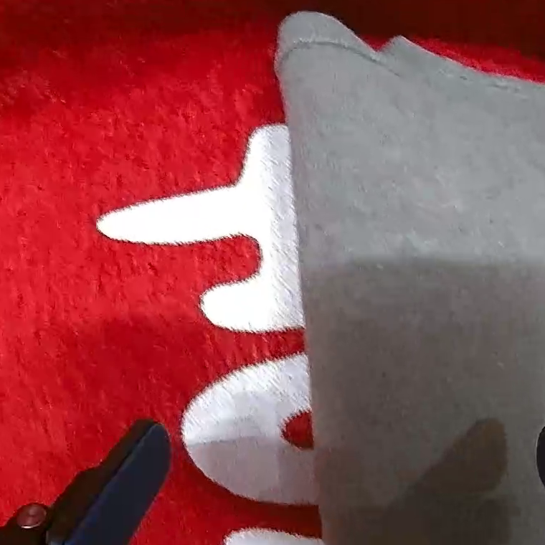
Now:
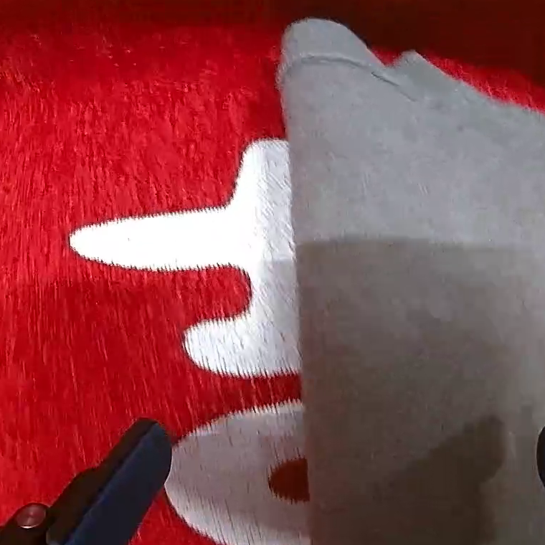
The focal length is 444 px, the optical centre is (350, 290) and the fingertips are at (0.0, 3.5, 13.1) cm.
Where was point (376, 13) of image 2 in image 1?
[357, 2]
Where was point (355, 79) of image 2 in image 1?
[345, 63]
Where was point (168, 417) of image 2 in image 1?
[186, 376]
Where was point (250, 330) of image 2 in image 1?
[261, 289]
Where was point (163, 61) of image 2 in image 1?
[174, 66]
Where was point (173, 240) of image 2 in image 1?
[190, 216]
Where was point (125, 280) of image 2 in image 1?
[147, 254]
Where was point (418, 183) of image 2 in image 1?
[411, 155]
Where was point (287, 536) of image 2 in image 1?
[301, 486]
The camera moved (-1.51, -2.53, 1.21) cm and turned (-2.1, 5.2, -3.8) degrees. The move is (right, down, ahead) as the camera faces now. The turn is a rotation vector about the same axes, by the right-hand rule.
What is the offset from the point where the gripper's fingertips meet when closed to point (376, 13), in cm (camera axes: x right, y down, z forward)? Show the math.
In image 1: (357, 2)
Lens distortion: significant, but it mostly cancels in the depth
Without the rotation = (357, 2) rotated by (2.1, -5.2, 3.8) degrees = (336, -22)
Parallax in x = 336 − 376 = -40 px
Pixels from centre = 336 − 350 = -14 px
Depth = (focal length × move right − pixels from centre × move ahead) / parallax = (444 × (-1.51) − (-14) × 1.21) / (-40) = (-670.44 − (-16.94)) / (-40) = -653.5 / (-40) = 16.3 cm
Right of the camera ≈ 1.1 cm
Down from the camera ≈ -11.8 cm
Offset = (right, down, depth) − fingertips = (1.1, -11.8, 16.3) − (0.0, 3.5, 13.1) = (1.1, -15.3, 3.2) cm
Is that point where the fingertips would close? no
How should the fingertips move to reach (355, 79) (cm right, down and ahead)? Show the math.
In image 1: (345, 63)
Lens distortion: too large to triangulate
Depth by eye ≈ 15.8 cm
Right of the camera ≈ 0.2 cm
Down from the camera ≈ -8.2 cm
Offset = (right, down, depth) − fingertips = (0.2, -8.2, 15.8) − (0.0, 3.5, 13.1) = (0.2, -11.7, 2.7) cm
Is that point where the fingertips would close? no
